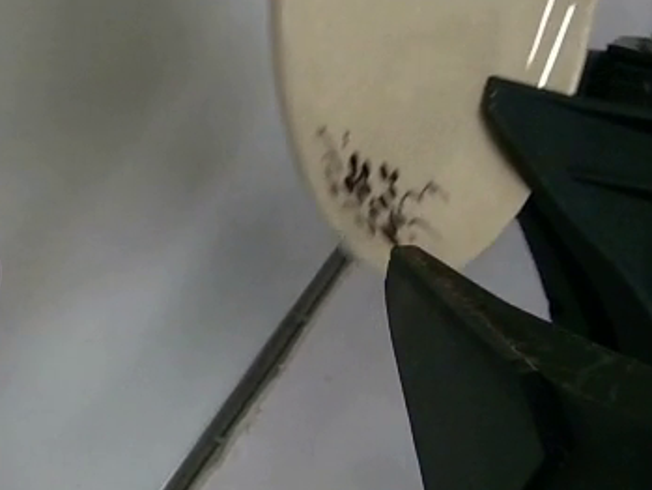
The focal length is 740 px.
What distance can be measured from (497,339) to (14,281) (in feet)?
0.833

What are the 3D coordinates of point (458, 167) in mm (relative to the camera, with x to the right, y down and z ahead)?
(38, -23, 218)

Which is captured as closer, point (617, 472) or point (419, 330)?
point (617, 472)

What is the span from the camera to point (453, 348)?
11.2 centimetres

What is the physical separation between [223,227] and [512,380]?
318 millimetres

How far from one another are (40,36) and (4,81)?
0.024m

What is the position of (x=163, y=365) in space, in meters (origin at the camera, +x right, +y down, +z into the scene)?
(-0.086, 0.064, 0.389)

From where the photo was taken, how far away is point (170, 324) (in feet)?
1.262

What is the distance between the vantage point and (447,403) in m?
0.116

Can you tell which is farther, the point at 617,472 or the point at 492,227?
the point at 492,227

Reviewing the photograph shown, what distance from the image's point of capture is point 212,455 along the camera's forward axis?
0.442m

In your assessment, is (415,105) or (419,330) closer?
(419,330)

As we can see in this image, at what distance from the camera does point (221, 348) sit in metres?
0.424

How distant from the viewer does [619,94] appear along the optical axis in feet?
1.839

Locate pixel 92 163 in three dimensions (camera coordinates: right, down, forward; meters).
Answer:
(-0.104, -0.036, 0.316)

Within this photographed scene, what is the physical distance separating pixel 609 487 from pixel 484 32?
0.576ft

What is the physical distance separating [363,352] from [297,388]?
0.239 feet

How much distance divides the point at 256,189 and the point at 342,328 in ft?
0.468

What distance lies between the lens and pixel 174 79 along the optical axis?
342mm

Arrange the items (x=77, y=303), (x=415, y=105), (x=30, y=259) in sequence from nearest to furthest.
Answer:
(x=415, y=105) < (x=30, y=259) < (x=77, y=303)

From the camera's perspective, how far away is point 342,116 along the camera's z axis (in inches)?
6.91

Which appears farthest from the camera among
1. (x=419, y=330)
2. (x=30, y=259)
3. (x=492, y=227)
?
(x=30, y=259)

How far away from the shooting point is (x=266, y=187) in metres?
0.417
